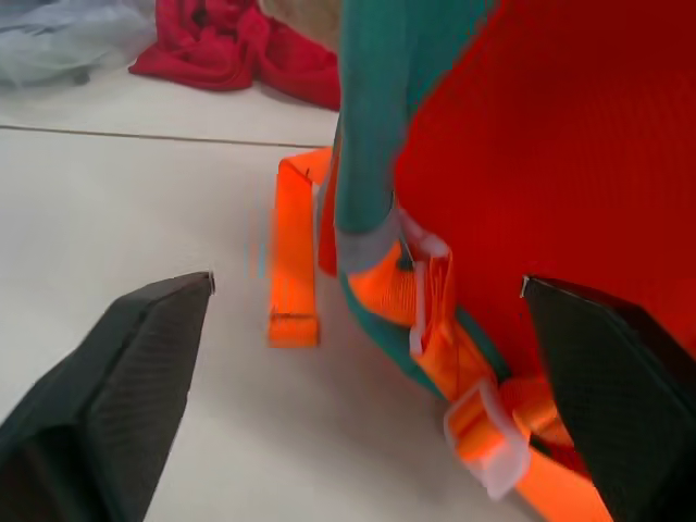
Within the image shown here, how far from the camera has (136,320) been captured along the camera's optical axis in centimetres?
6.8

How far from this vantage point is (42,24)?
0.41 metres

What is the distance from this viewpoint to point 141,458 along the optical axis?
0.217ft

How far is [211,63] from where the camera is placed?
1.393 feet

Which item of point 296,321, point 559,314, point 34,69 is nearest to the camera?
point 559,314

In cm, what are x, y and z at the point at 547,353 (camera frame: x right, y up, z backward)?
(4.5, -2.1, -9.3)

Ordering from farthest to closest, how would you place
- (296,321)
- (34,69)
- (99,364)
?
1. (34,69)
2. (296,321)
3. (99,364)

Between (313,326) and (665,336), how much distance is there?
7.07 inches

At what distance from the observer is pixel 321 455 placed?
7.33 inches

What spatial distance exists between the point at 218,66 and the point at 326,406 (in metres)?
0.36

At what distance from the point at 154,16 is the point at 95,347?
0.51 meters

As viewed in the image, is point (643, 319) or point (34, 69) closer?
point (643, 319)

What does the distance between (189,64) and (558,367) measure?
44.1 cm

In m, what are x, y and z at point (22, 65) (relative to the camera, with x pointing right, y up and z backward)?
(-0.277, 0.169, -0.368)

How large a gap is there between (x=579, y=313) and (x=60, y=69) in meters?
0.46

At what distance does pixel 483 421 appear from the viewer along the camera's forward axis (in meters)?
0.14

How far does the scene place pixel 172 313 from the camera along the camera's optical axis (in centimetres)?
7.9

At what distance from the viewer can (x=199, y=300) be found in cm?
9.6

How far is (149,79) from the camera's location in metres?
0.43

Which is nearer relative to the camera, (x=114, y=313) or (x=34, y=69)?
(x=114, y=313)

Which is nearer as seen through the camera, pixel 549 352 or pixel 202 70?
pixel 549 352

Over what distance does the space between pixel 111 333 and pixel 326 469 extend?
143 millimetres

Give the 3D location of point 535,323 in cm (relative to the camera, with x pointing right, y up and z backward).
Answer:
(4.5, -1.5, -9.9)
